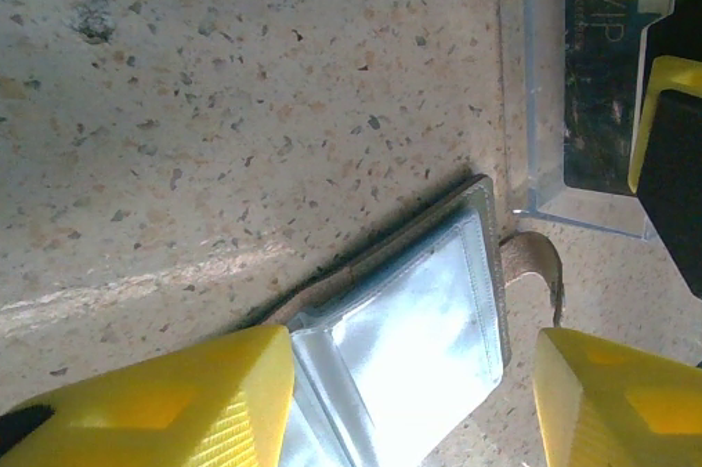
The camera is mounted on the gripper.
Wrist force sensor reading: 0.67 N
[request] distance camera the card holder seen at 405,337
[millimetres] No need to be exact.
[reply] 171 mm
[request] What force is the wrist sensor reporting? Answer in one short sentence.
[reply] The wrist sensor is reporting 0.67 N.
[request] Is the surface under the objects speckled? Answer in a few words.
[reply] Yes, it is speckled.
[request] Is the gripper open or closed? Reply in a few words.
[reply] It is open.
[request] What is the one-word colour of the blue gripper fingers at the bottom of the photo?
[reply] Yellow
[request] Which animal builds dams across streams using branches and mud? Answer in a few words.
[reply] The beaver.
